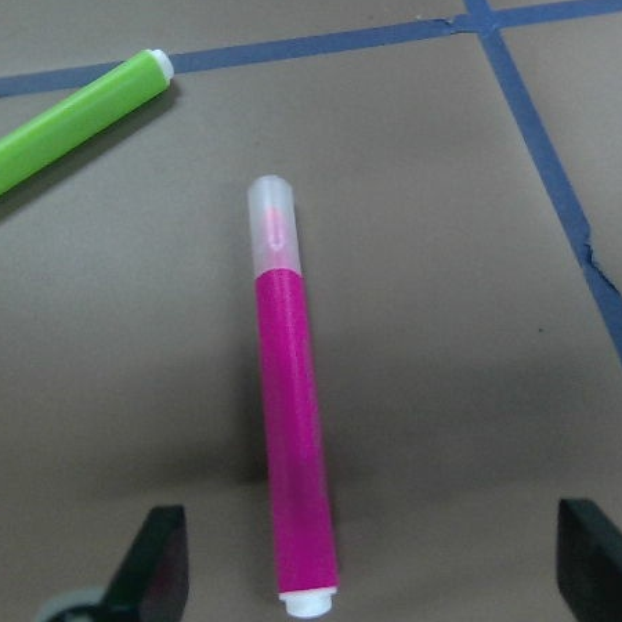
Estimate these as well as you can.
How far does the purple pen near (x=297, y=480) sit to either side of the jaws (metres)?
From here, 0.018 m left.

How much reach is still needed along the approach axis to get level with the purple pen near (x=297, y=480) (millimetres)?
Roughly 16 mm ahead of the tips.

